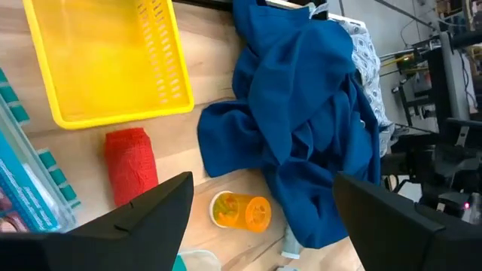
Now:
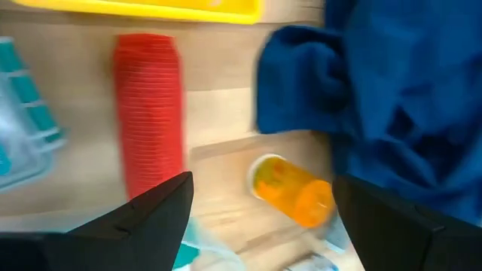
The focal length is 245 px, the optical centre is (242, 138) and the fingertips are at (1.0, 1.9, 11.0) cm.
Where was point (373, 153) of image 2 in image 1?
[292, 172]
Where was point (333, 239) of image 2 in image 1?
[288, 249]
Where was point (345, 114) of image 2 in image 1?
[265, 151]
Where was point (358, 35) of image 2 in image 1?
[256, 102]
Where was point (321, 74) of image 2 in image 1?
[241, 129]
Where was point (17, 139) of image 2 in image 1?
[59, 208]
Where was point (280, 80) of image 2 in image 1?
[216, 138]
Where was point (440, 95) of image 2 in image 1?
[318, 125]
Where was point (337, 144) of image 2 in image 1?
[267, 174]
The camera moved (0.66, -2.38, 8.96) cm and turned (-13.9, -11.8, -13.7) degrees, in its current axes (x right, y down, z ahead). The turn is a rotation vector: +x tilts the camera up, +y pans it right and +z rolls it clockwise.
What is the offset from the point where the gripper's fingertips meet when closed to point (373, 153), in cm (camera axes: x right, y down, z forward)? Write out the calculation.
In image 1: (292, 172)
Lens distortion: small, but the point shifts too little to triangulate reliably
Depth ≈ 23.9 cm
Right of the camera = (x - centre x) × depth / focal length = (373 - 242) × 23.9 / 245 = 12.8 cm
Down from the camera = (y - centre y) × depth / focal length = (153 - 138) × 23.9 / 245 = 1.5 cm
From the fingertips = (right, down, depth) - fingertips = (12.8, 1.5, 23.9) - (1.0, 1.9, 11.0) = (11.8, -0.4, 12.9) cm
Between the fingers? no
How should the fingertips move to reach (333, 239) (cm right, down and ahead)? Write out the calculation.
In image 1: (288, 249)
Lens distortion: small
With the camera's turn undone = (288, 249) rotated by (13.9, 11.8, 13.7) degrees = (316, 200)
Disparity in y = 200 - 239 = -39 px
Pixels from centre = 200 - 138 = 62 px
Depth = (focal length × move down - pixels from centre × move ahead) / disparity = (245 × (-2.38) - 62 × 8.96) / (-39) = (-583.1 - 555.52) / (-39) = -1138.62 / (-39) = 29.2 cm
Right of the camera ≈ 10.9 cm
Down from the camera ≈ 12.2 cm
From the fingertips = (right, down, depth) - fingertips = (10.9, 12.2, 29.2) - (1.0, 1.9, 11.0) = (9.9, 10.3, 18.2) cm
Between the fingers? no
